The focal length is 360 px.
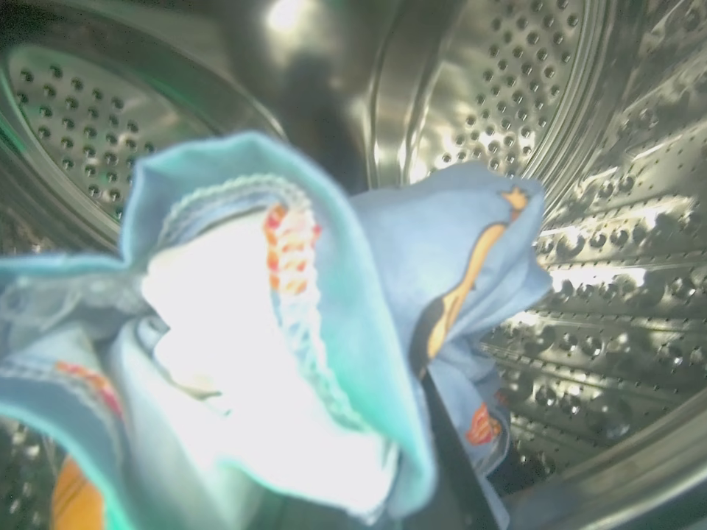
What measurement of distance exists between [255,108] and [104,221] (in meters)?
0.174

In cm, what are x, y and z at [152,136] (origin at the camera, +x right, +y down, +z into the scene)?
(-16.7, -10.7, 31.3)

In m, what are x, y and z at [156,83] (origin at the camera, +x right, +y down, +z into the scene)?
(-0.154, -0.143, 0.294)

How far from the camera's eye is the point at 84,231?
32.8 cm

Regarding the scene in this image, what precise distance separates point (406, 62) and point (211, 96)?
6.13 inches

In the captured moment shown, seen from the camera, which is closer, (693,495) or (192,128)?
(693,495)

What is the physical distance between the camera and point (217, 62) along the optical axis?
0.281m

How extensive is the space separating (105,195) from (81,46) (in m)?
0.115

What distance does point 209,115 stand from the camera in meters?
0.300

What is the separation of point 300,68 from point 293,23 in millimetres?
30

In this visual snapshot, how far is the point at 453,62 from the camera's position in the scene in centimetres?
28.1

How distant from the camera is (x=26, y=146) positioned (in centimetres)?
30.3

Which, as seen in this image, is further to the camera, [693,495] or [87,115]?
[87,115]

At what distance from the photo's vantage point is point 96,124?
0.307m

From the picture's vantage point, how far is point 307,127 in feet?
0.987

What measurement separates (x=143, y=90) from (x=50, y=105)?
7.5cm

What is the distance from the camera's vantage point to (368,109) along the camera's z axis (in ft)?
0.975

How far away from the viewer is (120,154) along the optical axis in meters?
0.317

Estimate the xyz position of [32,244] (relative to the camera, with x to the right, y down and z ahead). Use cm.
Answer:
(-24.8, -1.6, 28.7)

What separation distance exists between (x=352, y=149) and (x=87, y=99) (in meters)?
0.215
